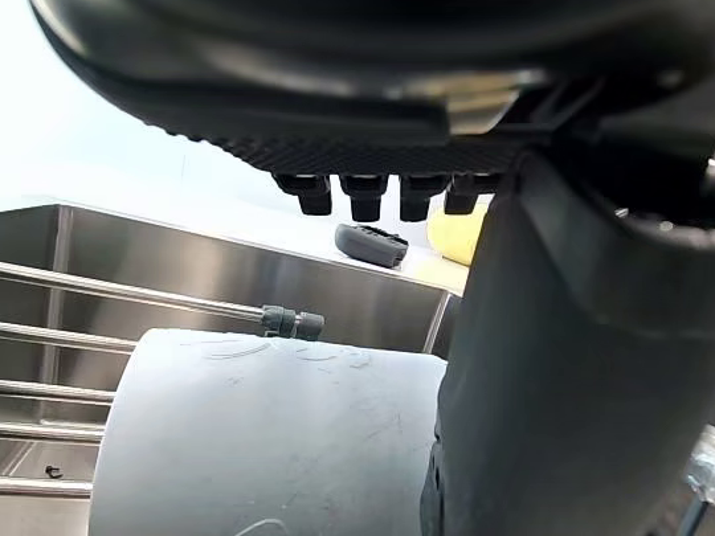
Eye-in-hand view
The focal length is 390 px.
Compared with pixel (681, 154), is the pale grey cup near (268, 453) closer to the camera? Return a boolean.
false

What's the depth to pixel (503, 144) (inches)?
2.3in

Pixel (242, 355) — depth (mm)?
138mm

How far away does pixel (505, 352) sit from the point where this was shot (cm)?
5.9cm

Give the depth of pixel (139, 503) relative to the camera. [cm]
11.2cm

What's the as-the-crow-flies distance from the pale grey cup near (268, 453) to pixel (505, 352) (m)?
0.091m

